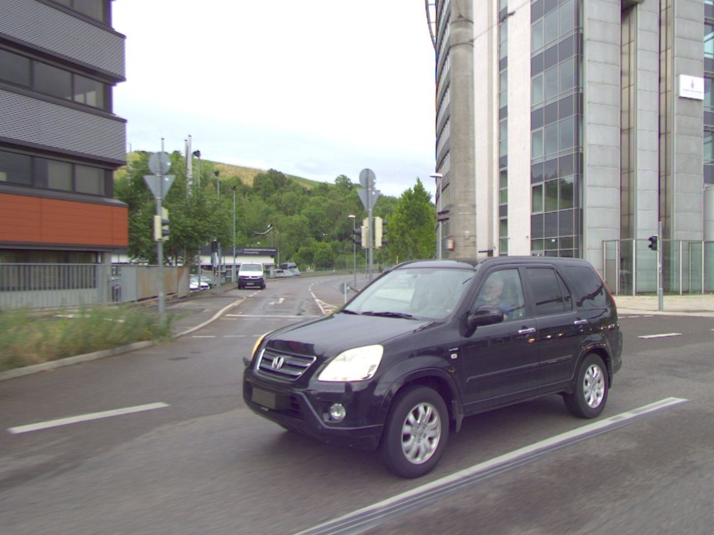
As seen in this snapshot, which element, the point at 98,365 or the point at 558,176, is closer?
the point at 98,365

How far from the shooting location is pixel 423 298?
21.1 feet

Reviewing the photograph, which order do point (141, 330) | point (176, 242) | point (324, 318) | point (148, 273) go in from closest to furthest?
point (324, 318) → point (141, 330) → point (148, 273) → point (176, 242)

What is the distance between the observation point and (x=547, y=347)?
510 centimetres

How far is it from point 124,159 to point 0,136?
5675 millimetres

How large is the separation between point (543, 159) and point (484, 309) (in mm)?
33666

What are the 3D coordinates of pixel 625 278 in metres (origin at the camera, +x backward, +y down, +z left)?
(-33.68, 0.68, -16.60)

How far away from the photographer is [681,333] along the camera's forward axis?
12.6 metres

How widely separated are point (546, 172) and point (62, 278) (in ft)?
94.7

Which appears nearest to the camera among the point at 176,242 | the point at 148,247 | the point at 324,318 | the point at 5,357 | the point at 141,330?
the point at 324,318

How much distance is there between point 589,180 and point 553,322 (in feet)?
94.3

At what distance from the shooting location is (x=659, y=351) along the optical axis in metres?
10.2

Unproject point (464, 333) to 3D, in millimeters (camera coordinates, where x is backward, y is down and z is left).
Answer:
(-4517, 527, -883)

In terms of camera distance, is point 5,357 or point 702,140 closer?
point 5,357

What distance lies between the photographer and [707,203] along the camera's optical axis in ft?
118

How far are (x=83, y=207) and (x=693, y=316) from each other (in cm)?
2450

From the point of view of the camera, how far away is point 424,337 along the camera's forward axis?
4266mm

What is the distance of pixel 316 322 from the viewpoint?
5.03 meters

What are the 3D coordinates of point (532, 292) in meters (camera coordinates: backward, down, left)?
(-5.36, 0.23, -1.71)

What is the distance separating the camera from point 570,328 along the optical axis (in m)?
5.44

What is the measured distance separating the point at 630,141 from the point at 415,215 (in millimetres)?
16491

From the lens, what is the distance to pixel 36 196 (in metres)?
23.2
